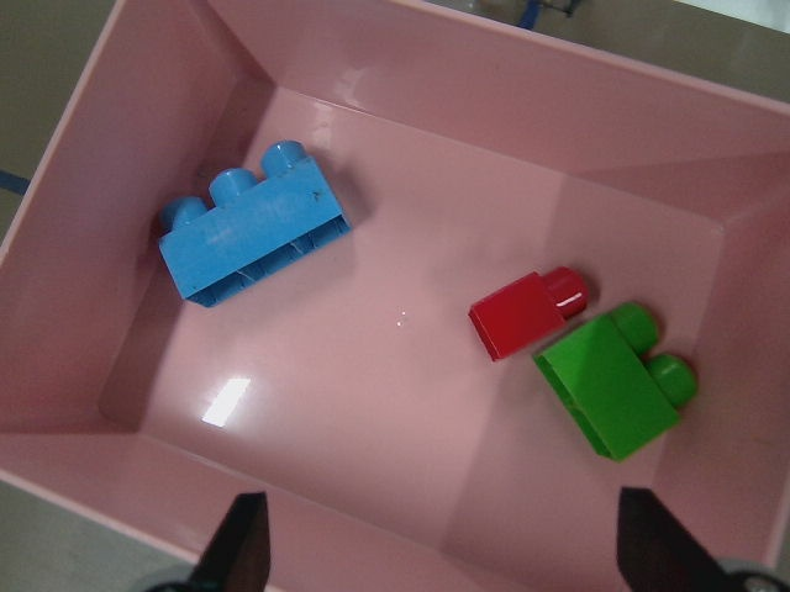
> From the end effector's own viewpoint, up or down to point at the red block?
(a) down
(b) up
b
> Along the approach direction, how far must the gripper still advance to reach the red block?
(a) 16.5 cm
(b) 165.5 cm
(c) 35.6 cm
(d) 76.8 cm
a
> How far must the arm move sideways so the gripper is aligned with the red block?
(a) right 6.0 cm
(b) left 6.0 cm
a
